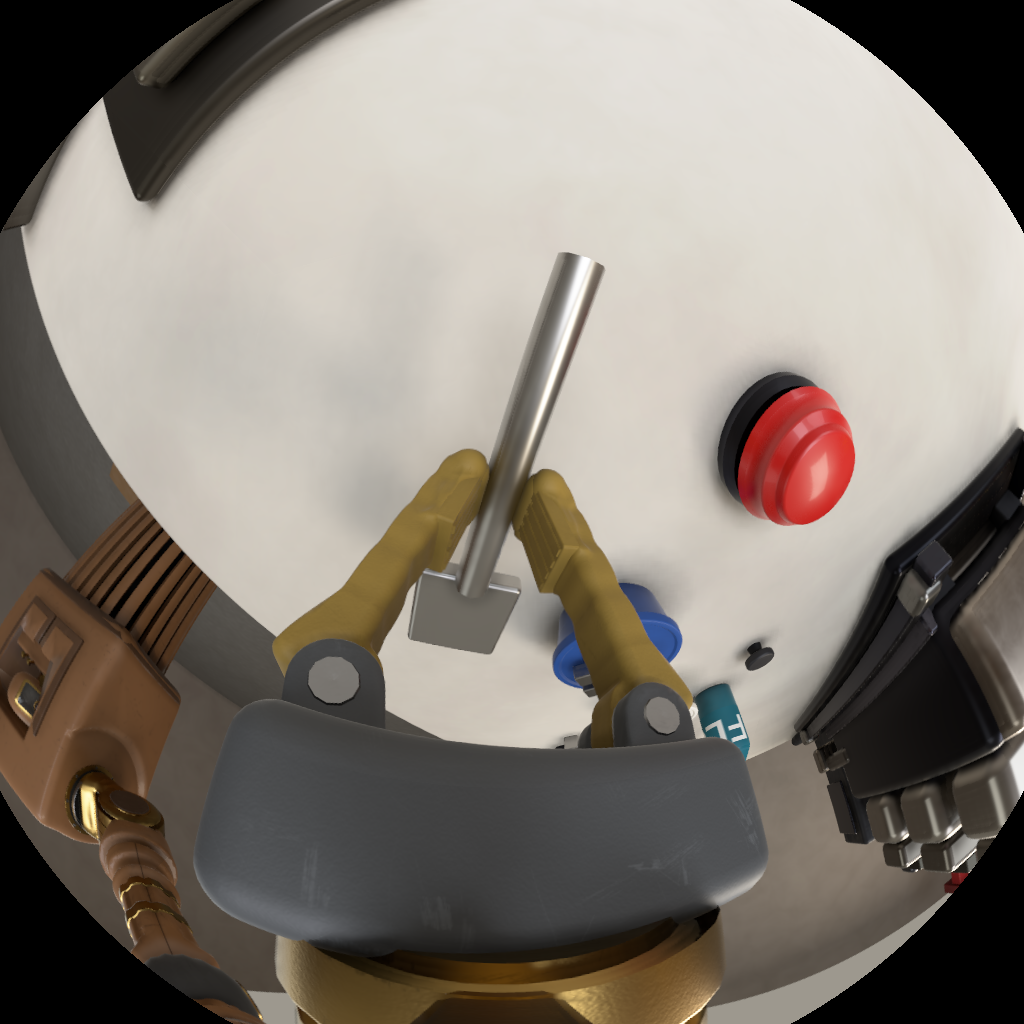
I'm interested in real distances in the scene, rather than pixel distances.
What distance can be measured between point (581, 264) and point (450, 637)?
18.5 cm

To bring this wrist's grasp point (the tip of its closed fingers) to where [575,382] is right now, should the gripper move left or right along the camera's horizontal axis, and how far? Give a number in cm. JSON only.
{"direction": "right", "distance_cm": 4.0}

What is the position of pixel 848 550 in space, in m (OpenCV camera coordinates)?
(0.400, 0.046, 0.280)

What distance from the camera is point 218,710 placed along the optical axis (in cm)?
264.4

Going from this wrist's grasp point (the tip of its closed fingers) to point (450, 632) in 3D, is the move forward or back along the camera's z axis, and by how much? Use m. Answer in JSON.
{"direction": "forward", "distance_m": 0.049}

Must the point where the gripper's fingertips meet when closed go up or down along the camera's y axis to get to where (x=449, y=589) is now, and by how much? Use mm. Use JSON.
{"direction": "down", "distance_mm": 46}

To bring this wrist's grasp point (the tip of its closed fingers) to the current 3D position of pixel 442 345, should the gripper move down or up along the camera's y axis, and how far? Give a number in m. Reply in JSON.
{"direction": "up", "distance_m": 0.083}

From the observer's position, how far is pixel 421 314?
0.539 ft

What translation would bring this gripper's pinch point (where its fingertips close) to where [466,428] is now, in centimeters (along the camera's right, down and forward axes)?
(-2.3, -4.2, 6.9)

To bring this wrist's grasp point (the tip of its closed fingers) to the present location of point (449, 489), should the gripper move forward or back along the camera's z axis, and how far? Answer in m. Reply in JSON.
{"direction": "back", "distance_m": 0.029}

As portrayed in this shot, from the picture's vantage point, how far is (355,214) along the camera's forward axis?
127mm

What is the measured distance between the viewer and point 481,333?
0.172 meters

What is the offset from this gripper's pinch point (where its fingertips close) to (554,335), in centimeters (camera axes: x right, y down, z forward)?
(1.7, -4.5, -3.9)

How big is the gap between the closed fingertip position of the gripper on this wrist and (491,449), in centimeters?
8.4

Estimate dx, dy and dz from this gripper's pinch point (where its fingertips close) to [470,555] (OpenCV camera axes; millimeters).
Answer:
(-13, 26, 8)

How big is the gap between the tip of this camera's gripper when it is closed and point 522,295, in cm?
10.9

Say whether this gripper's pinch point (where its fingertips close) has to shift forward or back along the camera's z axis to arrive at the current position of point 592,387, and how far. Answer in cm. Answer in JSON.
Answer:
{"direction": "forward", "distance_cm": 5.5}

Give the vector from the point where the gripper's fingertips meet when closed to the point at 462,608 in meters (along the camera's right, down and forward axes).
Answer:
(-0.021, 0.057, 0.038)
